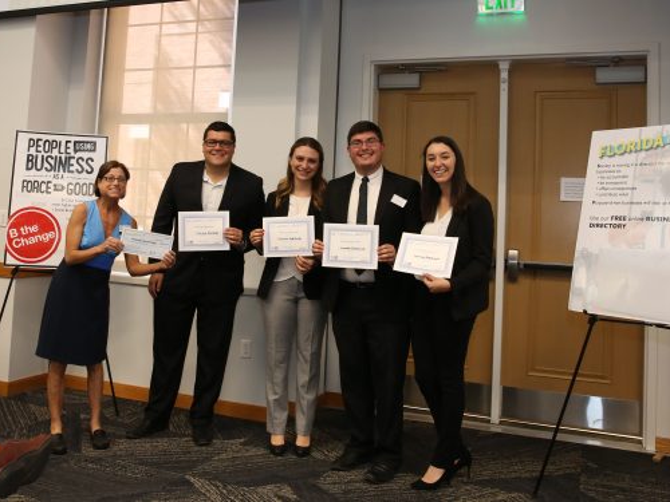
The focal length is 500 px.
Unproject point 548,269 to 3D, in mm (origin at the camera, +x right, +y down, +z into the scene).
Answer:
(1338, 117, 3132)

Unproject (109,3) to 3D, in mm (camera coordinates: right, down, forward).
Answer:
(-1364, -1499, 3080)

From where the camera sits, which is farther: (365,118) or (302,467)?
(365,118)

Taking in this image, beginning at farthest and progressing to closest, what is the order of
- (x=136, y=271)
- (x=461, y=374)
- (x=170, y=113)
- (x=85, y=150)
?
(x=170, y=113) > (x=85, y=150) > (x=136, y=271) > (x=461, y=374)

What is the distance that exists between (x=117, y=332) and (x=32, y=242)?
818 mm

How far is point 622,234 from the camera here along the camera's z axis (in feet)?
6.75

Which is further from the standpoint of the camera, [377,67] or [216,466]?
[377,67]

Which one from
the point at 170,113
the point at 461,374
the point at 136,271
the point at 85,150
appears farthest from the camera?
the point at 170,113

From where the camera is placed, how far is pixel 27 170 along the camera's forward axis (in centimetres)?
303

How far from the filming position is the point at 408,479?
7.49 feet

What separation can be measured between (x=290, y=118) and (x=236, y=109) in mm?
373

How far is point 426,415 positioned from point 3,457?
8.04 feet

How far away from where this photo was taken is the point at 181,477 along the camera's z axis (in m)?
2.25

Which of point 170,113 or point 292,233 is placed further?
point 170,113

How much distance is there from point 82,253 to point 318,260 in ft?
3.66

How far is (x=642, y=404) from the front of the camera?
294 cm

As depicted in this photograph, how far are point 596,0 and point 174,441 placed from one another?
3.48m

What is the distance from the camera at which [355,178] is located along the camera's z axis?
2420 millimetres

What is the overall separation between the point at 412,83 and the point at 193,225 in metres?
1.84

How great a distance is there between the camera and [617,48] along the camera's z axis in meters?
2.94

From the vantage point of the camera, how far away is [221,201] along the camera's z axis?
2.63 meters

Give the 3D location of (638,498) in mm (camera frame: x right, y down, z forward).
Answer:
(1345, 1098, 2208)

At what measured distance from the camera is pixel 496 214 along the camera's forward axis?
322cm
